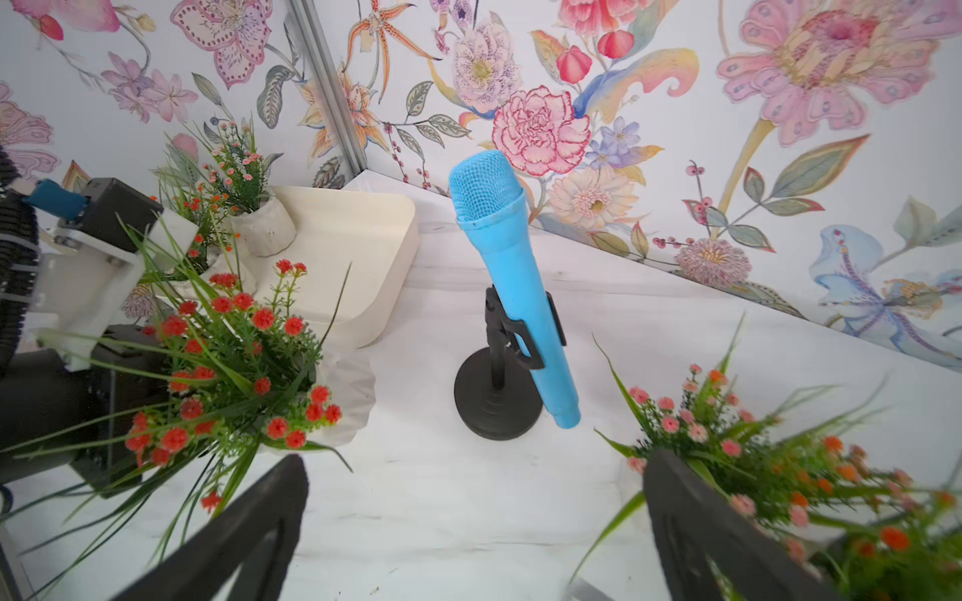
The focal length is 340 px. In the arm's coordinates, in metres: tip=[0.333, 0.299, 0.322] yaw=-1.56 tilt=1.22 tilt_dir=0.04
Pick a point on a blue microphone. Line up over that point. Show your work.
Blue microphone: at (486, 189)
Where the gripper would land: (498, 582)
Gap right in the picture ≈ 0.008 m, ignoring height (the point only appears left of the landing spot because of the viewpoint)
Gap up in the picture ≈ 0.154 m
Picture right, in the arm's axes = (cos(yaw), sin(yaw)) = (cos(-1.56), sin(-1.56)) = (0.011, -1.000)
Picture up, in the arm's axes = (-sin(yaw), cos(yaw)) = (1.000, 0.011)
Move = gap right × picture right + gap up × picture up = 0.008 × (0.011, -1.000) + 0.154 × (1.000, 0.011) = (0.154, -0.006) m
Goal = tip + move = (0.333, 0.299) + (0.154, -0.006) = (0.487, 0.293) m
Length of the move = √(0.154² + (-0.006)²) = 0.154 m
Lined up before the move (within 0.02 m)? 0.154 ≥ 0.02, so no
